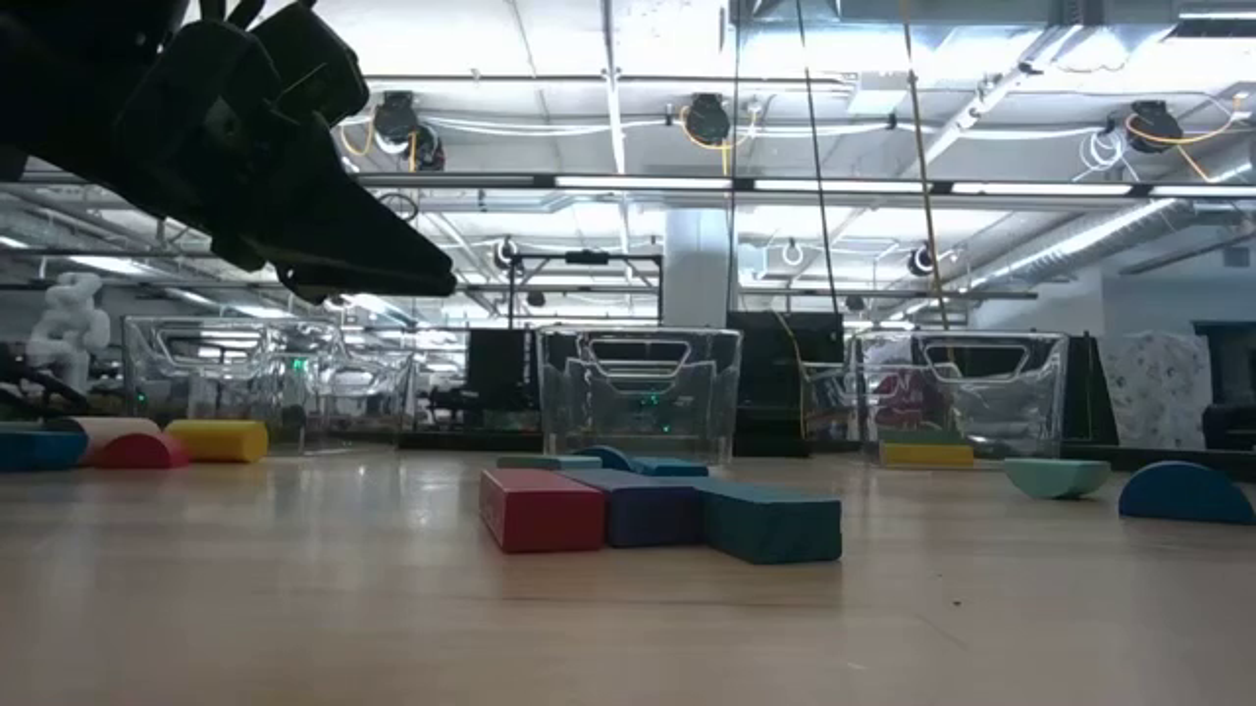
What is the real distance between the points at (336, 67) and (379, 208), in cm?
8.1
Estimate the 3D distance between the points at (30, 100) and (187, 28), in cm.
11.0
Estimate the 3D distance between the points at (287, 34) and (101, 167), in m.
0.094
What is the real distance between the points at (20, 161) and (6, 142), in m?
0.027
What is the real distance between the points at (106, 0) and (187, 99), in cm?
12.2
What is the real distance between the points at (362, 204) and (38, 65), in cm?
13.5
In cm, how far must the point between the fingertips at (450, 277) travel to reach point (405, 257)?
2.8
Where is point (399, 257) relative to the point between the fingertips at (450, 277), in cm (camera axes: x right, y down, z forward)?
-1.5, -0.5, -2.6
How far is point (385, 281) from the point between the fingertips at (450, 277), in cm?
3.6
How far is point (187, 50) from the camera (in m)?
0.204
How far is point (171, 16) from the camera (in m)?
0.282
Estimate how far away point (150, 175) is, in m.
0.201
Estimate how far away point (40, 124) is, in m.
0.259
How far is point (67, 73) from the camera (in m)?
0.258
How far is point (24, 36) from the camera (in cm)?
25.9
